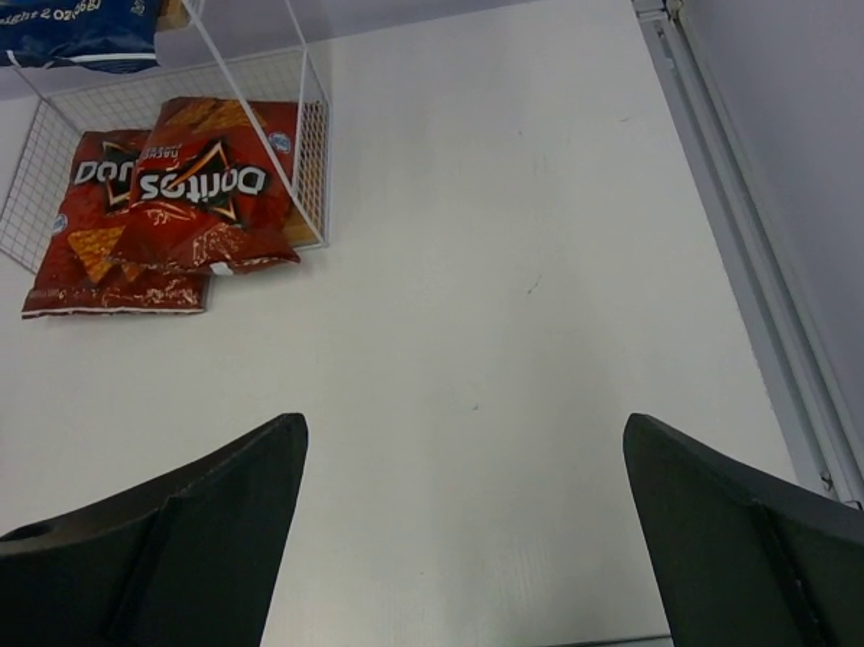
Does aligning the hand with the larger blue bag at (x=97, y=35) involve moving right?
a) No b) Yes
a) No
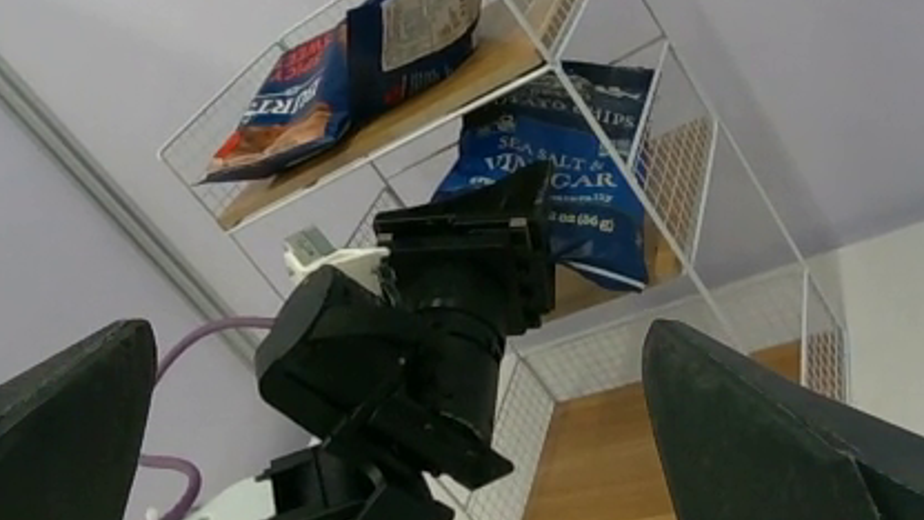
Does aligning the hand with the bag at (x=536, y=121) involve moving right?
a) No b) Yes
b) Yes
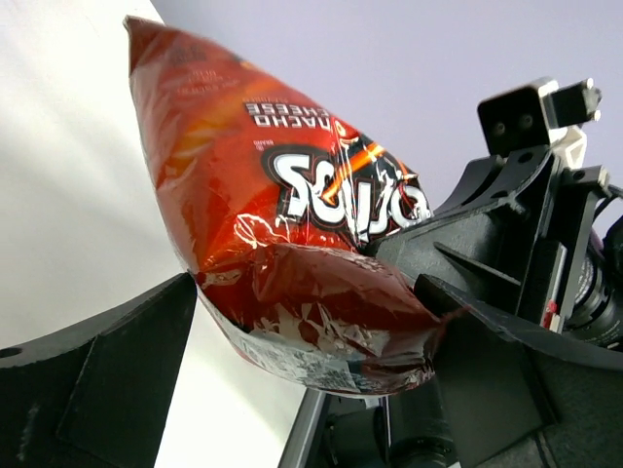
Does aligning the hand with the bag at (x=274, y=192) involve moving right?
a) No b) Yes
a) No
